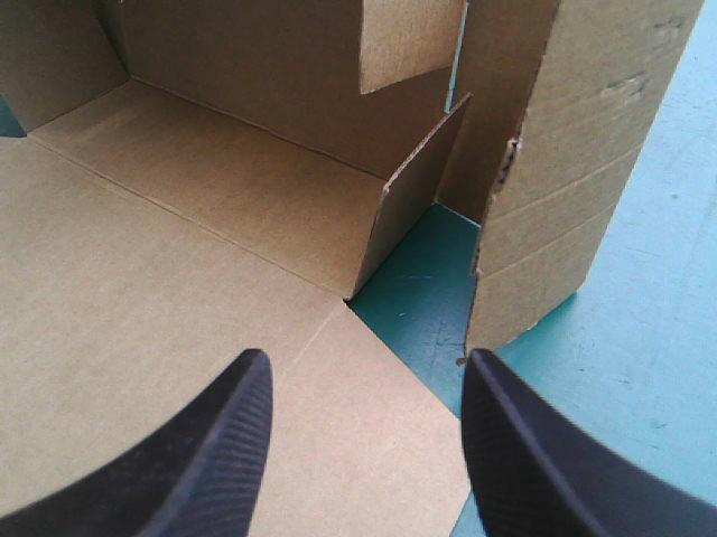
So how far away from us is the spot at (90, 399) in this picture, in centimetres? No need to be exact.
27
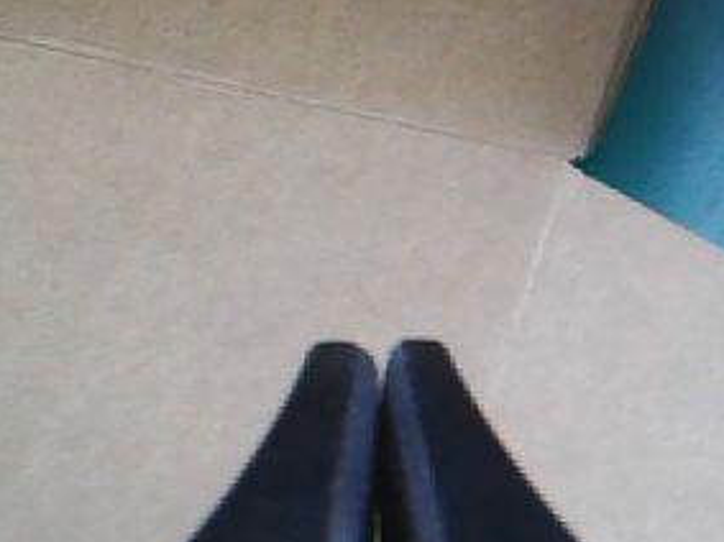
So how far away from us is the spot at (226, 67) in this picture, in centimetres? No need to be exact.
33
